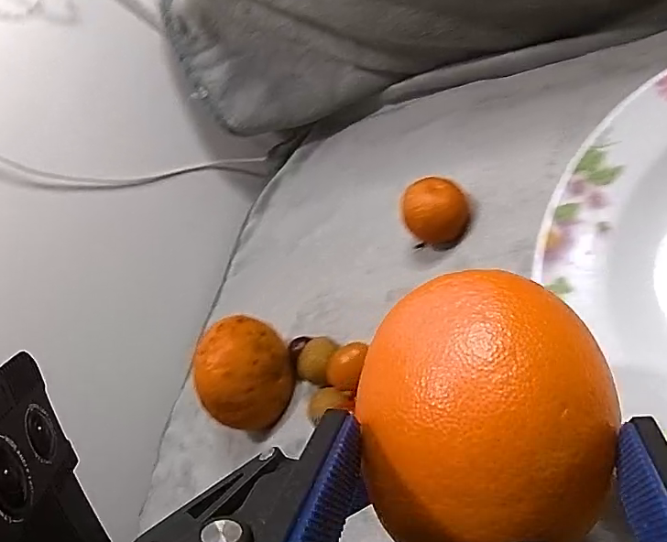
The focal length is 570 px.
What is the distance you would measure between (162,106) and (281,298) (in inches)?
9.70

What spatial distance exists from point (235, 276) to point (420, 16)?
0.972 ft

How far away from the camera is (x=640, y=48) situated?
25.4 centimetres

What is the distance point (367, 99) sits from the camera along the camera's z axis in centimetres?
46.5

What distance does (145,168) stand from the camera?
0.524 m

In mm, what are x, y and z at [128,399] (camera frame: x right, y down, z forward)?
(-201, 118, 506)

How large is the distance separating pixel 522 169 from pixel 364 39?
0.180m

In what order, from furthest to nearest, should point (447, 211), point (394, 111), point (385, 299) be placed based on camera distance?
point (394, 111) → point (385, 299) → point (447, 211)

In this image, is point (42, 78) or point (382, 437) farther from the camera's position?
point (42, 78)

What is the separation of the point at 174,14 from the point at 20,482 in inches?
18.23

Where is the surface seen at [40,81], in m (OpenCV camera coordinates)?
(-0.287, -0.173, 0.461)

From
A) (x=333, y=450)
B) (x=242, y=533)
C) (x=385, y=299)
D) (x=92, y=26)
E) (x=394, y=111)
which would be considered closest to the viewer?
(x=242, y=533)

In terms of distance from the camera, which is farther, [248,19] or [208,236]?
[208,236]

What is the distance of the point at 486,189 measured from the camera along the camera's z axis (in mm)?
302

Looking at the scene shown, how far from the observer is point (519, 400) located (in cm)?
10.3

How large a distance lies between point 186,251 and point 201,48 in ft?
0.634

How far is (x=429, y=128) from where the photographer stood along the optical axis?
381mm

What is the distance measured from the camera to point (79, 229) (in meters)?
0.488

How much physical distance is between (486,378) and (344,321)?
24.5 centimetres

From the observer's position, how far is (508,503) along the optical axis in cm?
10.1

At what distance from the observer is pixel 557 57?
312 mm

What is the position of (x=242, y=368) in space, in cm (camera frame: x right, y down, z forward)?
(-5.7, 5.8, 33.6)

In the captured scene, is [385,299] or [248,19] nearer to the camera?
[385,299]
